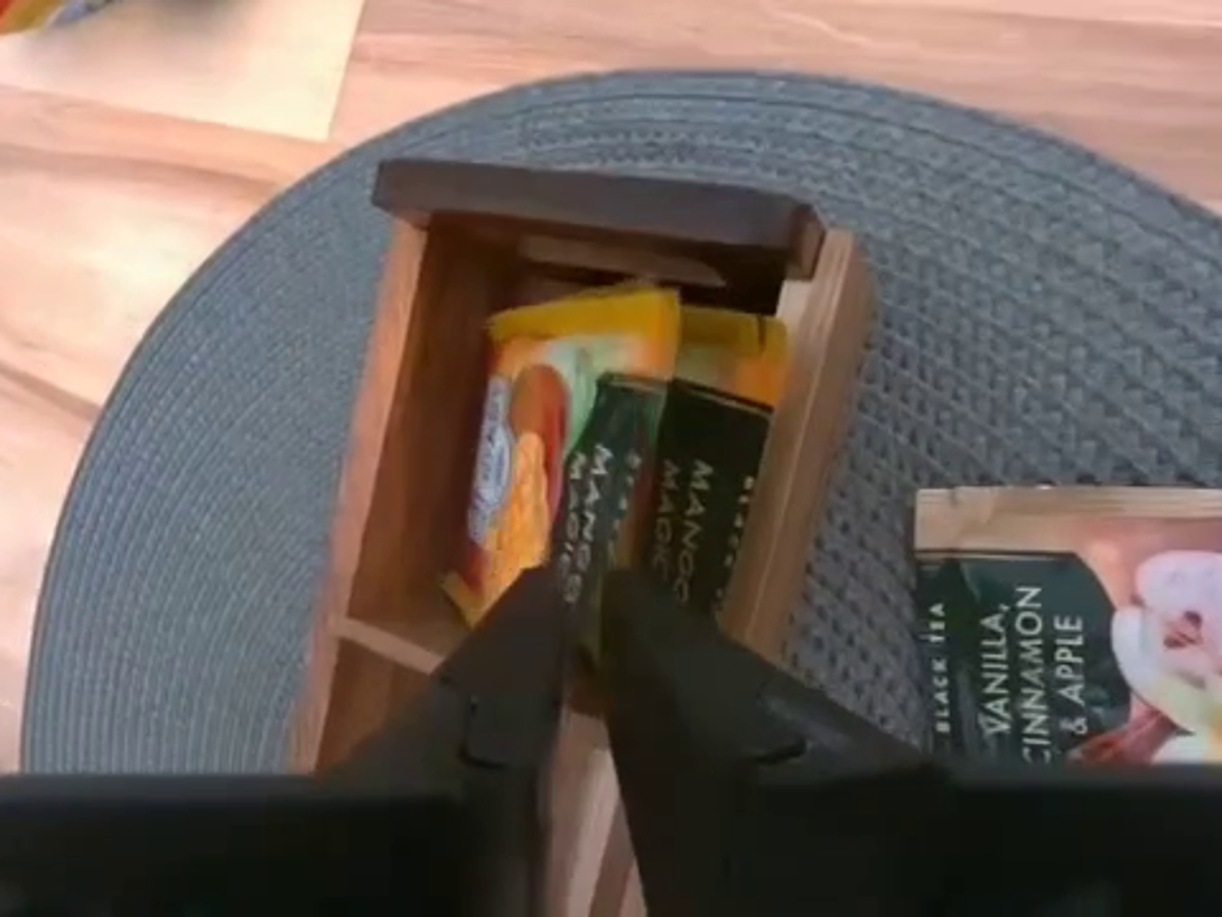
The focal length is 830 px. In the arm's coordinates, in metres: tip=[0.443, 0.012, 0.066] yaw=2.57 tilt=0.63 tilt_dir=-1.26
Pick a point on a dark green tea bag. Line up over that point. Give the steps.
Dark green tea bag: pixel (607, 497)
Going straight down, the gripper lands at: (724, 561)
Gap right in the picture ≈ -0.001 m
Gap up in the picture ≈ 0.013 m
Picture right, in the arm's axes = (cos(yaw), sin(yaw)) = (cos(2.57), sin(2.57)) = (-0.841, 0.541)
Picture up, in the arm's axes = (-sin(yaw), cos(yaw)) = (-0.541, -0.841)
Move = gap right × picture right + gap up × picture up = -0.001 × (-0.841, 0.541) + 0.013 × (-0.541, -0.841) = (-0.006, -0.011) m
Goal = tip + move = (0.443, 0.012) + (-0.006, -0.011) = (0.437, 0.001) m
Distance to move = √((-0.006)² + (-0.011)²) = 0.013 m
Lined up before the move (within 0.02 m)? 0.013 < 0.02, so yes
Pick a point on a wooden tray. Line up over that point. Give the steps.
Wooden tray: pixel (398, 383)
Going straight down, the gripper lands at: (724, 561)
Gap right in the picture ≈ -0.047 m
Gap up in the picture ≈ 0.034 m
Picture right, in the arm's axes = (cos(yaw), sin(yaw)) = (cos(2.57), sin(2.57)) = (-0.841, 0.541)
Picture up, in the arm's axes = (-sin(yaw), cos(yaw)) = (-0.541, -0.841)
Move = gap right × picture right + gap up × picture up = -0.047 × (-0.841, 0.541) + 0.034 × (-0.541, -0.841) = (0.021, -0.054) m
Goal = tip + move = (0.443, 0.012) + (0.021, -0.054) = (0.464, -0.042) m
Distance to move = √(0.021² + (-0.054)²) = 0.058 m
Lined up before the move (within 0.02 m)? 0.058 ≥ 0.02, so no
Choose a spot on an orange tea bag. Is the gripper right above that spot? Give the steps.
Orange tea bag: pixel (551, 436)
Going straight down, the gripper lands at: (724, 561)
Gap right in the picture ≈ -0.014 m
Gap up in the picture ≈ 0.023 m
Picture right, in the arm's axes = (cos(yaw), sin(yaw)) = (cos(2.57), sin(2.57)) = (-0.841, 0.541)
Picture up, in the arm's axes = (-sin(yaw), cos(yaw)) = (-0.541, -0.841)
Move = gap right × picture right + gap up × picture up = -0.014 × (-0.841, 0.541) + 0.023 × (-0.541, -0.841) = (-0.001, -0.027) m
Goal = tip + move = (0.443, 0.012) + (-0.001, -0.027) = (0.442, -0.015) m
Distance to move = √((-0.001)² + (-0.027)²) = 0.027 m
Lined up (within 0.02 m)? 0.027 ≥ 0.02, so no
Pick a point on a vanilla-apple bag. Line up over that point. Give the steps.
Vanilla-apple bag: pixel (1111, 625)
Going straight down, the gripper lands at: (724, 561)
Gap right in the picture ≈ 0.065 m
Gap up in the picture ≈ -0.007 m
Picture right, in the arm's axes = (cos(yaw), sin(yaw)) = (cos(2.57), sin(2.57)) = (-0.841, 0.541)
Picture up, in the arm's axes = (-sin(yaw), cos(yaw)) = (-0.541, -0.841)
Move = gap right × picture right + gap up × picture up = 0.065 × (-0.841, 0.541) + (-0.007) × (-0.541, -0.841) = (-0.051, 0.041) m
Goal = tip + move = (0.443, 0.012) + (-0.051, 0.041) = (0.392, 0.053) m
Distance to move = √((-0.051)² + 0.041²) = 0.065 m
Lined up before the move (within 0.02 m)? 0.065 ≥ 0.02, so no
